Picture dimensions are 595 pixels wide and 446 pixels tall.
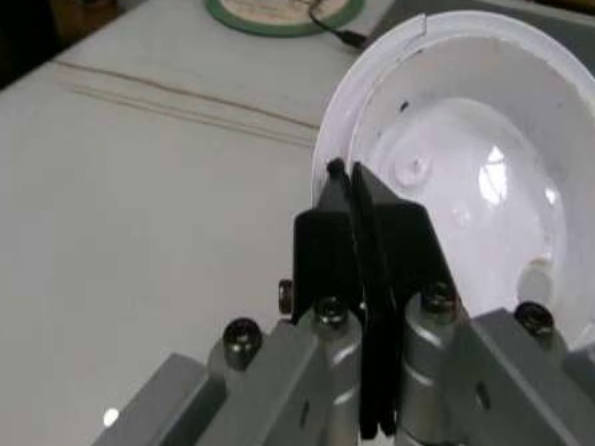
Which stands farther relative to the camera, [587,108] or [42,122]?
[42,122]

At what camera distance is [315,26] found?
1.690 feet

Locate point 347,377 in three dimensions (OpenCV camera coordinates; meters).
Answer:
(0.010, 0.023, 0.088)

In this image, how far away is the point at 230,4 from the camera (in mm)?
556

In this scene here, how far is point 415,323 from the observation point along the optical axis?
89 mm

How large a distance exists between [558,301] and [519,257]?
1.7cm

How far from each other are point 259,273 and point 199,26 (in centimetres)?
32.5

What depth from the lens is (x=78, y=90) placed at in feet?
1.451

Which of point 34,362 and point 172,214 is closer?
point 34,362

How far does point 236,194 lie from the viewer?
34.4cm

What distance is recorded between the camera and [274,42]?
500 millimetres

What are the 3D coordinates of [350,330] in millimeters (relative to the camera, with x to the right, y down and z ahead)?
(11, 16, 88)

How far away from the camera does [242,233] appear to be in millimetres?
318

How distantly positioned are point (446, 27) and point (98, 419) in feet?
0.740

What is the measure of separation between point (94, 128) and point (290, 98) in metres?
0.185

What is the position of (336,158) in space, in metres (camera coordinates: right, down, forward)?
(0.014, -0.017, 0.154)

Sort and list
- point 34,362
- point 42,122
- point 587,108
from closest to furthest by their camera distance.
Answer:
1. point 587,108
2. point 34,362
3. point 42,122

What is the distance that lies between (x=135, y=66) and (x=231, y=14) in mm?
137

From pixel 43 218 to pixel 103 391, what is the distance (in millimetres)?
140

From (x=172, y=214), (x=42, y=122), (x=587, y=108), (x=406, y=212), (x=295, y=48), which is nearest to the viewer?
(x=406, y=212)

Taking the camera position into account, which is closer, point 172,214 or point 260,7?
point 172,214

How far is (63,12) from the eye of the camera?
2316 mm

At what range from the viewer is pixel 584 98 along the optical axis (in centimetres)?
15.1
